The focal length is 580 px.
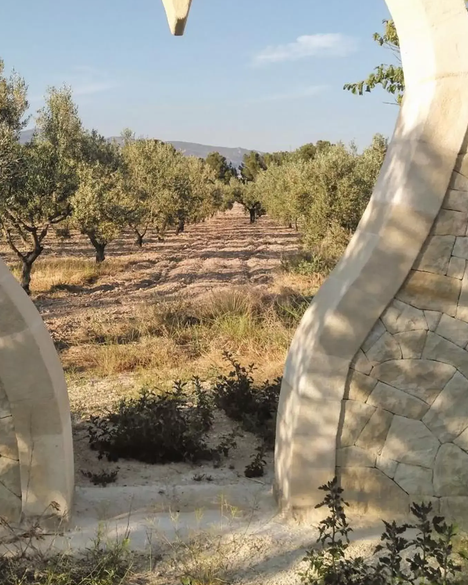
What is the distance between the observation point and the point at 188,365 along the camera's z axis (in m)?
8.41

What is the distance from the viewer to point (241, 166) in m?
65.7

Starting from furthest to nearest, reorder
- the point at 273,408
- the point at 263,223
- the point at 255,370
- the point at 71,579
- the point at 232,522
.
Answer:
the point at 263,223 → the point at 255,370 → the point at 273,408 → the point at 232,522 → the point at 71,579

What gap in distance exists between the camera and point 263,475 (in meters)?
5.39

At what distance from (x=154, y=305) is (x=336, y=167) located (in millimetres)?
8501

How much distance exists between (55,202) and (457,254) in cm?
1176

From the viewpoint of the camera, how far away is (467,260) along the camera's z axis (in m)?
4.10

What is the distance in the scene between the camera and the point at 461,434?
430 cm

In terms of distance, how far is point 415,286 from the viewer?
4.11 meters

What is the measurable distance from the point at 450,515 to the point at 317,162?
14.9 meters

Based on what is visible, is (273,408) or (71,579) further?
(273,408)

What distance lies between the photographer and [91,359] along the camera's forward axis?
8783mm

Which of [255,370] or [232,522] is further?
[255,370]

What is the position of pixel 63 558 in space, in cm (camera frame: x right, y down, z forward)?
(-106, 162, 374)

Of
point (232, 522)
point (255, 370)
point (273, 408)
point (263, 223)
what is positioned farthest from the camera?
point (263, 223)

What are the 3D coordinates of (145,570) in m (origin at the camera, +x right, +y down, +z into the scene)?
(-0.58, 1.72, 3.88)

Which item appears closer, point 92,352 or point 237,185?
point 92,352

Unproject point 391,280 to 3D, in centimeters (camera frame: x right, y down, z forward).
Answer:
(105, -10, 404)

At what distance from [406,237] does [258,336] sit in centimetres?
530

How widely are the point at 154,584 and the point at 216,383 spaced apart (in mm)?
3705

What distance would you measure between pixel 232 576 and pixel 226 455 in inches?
71.8

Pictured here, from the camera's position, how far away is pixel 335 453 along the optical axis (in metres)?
4.24

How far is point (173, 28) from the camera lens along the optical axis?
12.6 feet
